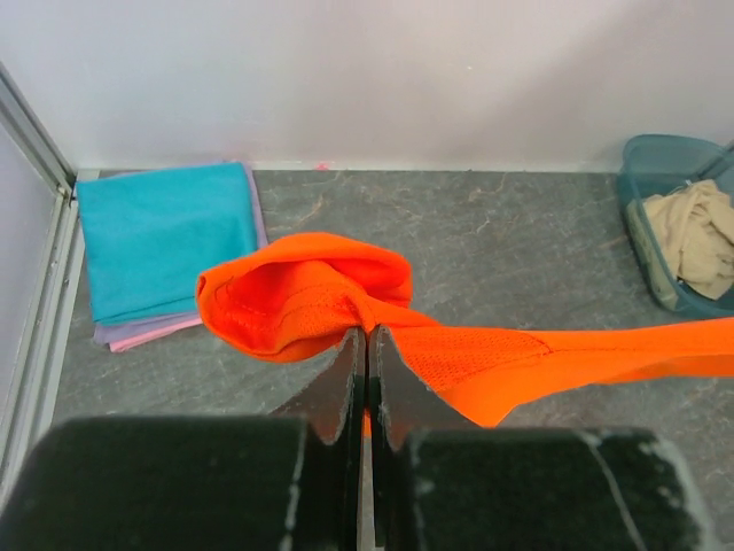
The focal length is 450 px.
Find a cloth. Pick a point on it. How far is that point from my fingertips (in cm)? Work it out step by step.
Where the fingertips would meet: pixel (368, 333), depth ≈ 14.9 cm
Cloth: pixel (692, 220), depth ≈ 74.0 cm
Ahead = object depth − fingertip depth = 74.0 − 14.9 = 59.1 cm
Right of the fingertips ≈ 53.2 cm
Down from the fingertips ≈ -11.2 cm
Distance = √(ahead² + right² + down²) = √(59.1² + 53.2² + (-11.2)²) = 80.3 cm
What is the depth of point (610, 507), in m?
0.030
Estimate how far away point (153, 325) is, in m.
0.564
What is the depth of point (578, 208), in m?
0.807
